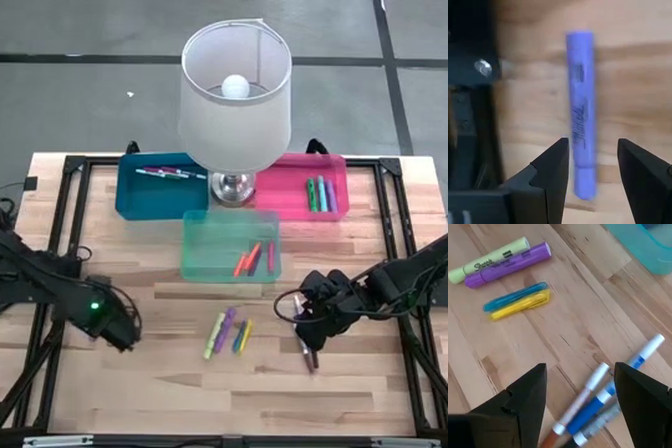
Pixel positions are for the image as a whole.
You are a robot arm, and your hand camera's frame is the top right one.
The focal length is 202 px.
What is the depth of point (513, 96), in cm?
16.2
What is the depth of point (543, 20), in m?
0.141
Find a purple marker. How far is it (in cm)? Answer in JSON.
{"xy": [582, 124], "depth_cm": 13.8}
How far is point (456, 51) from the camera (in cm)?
13.7
